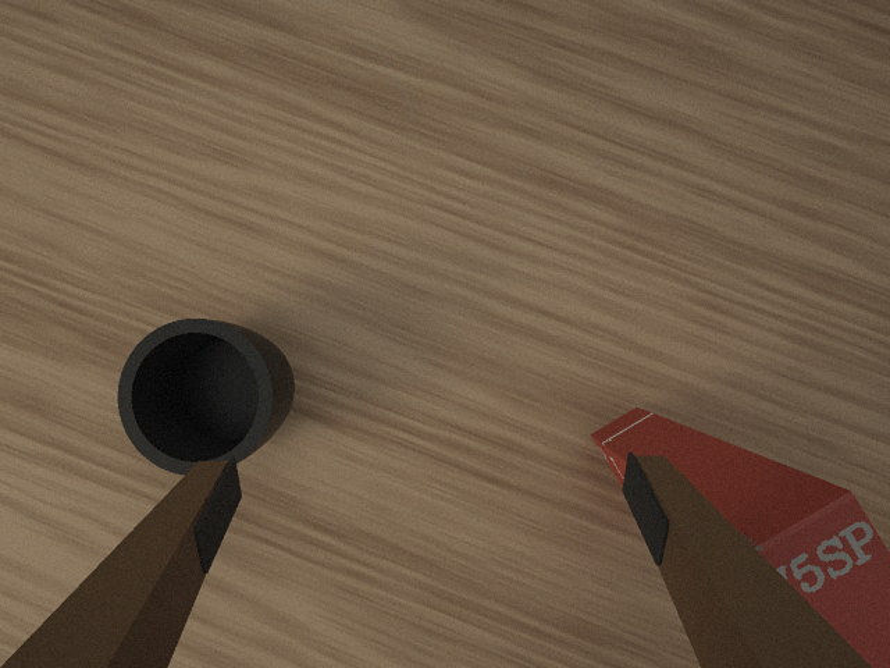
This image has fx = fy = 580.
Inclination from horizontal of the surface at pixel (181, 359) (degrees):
83
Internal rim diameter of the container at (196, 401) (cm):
4.2
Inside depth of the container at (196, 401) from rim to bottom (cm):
3.0
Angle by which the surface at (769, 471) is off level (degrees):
90
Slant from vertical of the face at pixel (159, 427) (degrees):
3
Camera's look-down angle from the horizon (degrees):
88
